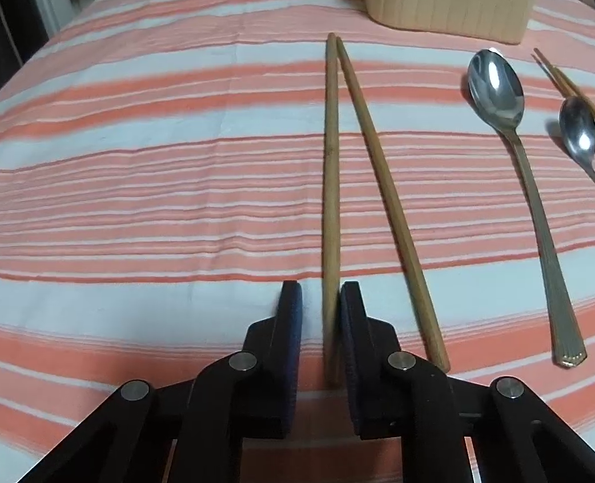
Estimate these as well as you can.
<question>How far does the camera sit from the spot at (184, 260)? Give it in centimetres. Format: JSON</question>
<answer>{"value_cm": 14.3}</answer>
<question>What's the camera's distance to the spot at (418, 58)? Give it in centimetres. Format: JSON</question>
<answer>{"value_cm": 22.6}</answer>
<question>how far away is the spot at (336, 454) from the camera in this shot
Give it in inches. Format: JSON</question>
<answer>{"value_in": 4.0}</answer>
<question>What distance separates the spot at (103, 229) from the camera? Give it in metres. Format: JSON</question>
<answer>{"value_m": 0.153}</answer>
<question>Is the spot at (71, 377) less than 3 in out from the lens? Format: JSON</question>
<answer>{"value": false}</answer>
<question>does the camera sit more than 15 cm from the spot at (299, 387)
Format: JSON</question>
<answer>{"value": false}</answer>
